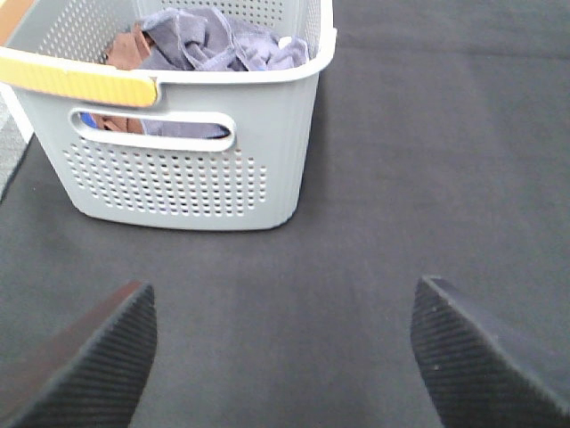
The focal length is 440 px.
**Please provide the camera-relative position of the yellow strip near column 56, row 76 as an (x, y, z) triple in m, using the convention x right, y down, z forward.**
[-0.148, -0.077, 0.289]

